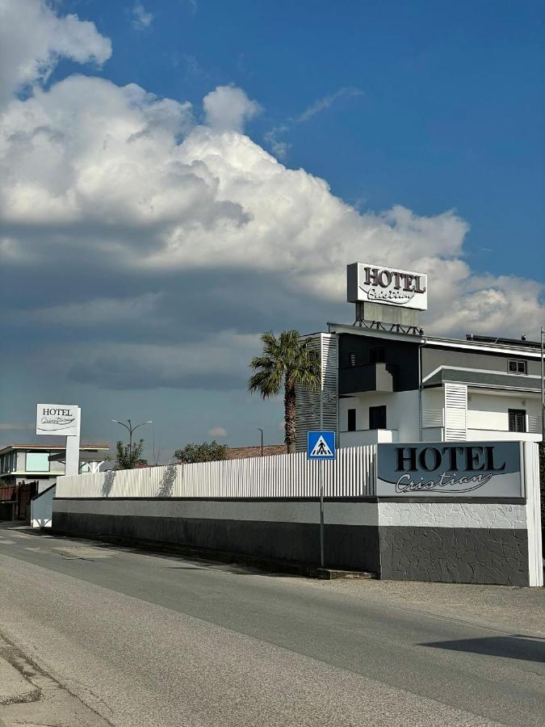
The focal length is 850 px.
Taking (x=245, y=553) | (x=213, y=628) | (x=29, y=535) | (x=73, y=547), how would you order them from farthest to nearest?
(x=29, y=535), (x=73, y=547), (x=245, y=553), (x=213, y=628)

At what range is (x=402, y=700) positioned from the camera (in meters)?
7.39

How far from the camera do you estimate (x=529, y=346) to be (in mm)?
59562

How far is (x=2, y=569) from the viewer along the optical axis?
2091 centimetres

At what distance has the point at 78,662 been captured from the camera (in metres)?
9.16

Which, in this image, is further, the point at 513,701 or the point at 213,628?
the point at 213,628

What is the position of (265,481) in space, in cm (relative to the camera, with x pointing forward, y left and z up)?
(2447, 21, -339)

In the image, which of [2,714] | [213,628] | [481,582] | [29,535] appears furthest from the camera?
[29,535]

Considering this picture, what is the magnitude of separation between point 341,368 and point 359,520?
1170 inches

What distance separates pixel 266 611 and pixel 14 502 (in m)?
54.1

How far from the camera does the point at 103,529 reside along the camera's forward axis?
3691 cm

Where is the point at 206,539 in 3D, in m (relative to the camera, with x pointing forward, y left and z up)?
(27.28, 2.11, -5.61)

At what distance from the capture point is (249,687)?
7.90m

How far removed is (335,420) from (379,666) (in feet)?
135

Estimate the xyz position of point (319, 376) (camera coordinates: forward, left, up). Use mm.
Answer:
(43938, -2408, -685)

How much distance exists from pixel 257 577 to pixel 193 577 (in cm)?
158

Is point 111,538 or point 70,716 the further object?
point 111,538

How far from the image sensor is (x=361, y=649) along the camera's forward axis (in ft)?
32.8

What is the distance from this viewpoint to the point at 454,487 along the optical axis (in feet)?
62.0

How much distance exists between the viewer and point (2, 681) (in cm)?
815

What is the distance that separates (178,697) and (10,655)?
2886mm

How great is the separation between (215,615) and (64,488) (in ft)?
108

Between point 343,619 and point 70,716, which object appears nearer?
point 70,716
